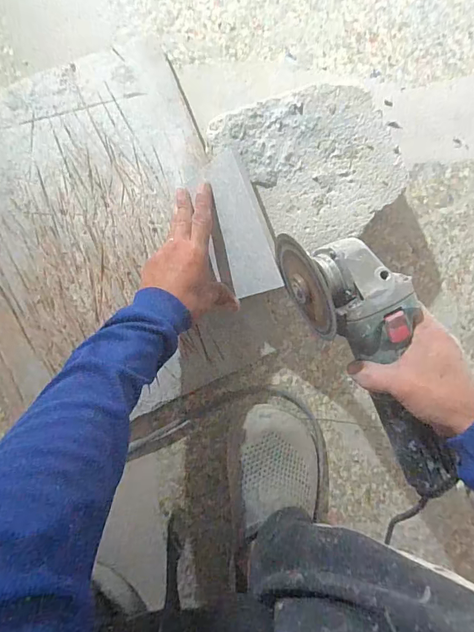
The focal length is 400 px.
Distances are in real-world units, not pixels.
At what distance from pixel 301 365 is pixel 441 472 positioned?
0.209m

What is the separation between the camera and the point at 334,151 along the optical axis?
1.402ft

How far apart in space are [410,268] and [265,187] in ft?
0.825

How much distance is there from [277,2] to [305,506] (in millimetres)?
646

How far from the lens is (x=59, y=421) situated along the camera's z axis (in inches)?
12.39

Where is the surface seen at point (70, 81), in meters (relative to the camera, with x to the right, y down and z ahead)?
(-0.197, -0.280, 0.462)

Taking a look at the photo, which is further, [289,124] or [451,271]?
[451,271]

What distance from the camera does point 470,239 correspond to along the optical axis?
55.0 cm

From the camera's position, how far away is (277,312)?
20.80 inches

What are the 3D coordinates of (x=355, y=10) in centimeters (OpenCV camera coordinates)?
(15.9, -40.8, 50.1)

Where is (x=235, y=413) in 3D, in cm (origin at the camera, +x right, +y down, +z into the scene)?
(-0.1, 12.6, 55.0)

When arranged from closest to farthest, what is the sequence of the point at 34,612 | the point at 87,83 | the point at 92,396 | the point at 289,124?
the point at 34,612 → the point at 92,396 → the point at 289,124 → the point at 87,83

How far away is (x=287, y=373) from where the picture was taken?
547 millimetres

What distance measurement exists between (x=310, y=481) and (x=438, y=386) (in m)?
0.264

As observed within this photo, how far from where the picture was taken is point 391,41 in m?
0.510

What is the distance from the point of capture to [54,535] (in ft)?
0.923

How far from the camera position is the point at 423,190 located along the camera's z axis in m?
0.537

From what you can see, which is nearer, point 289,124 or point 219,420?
point 289,124

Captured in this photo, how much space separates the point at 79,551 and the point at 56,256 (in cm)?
32.1

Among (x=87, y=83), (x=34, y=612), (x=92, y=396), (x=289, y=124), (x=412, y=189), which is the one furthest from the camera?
(x=412, y=189)

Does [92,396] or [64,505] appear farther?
[92,396]

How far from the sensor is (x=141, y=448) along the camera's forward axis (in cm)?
54.0

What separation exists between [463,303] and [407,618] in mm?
444
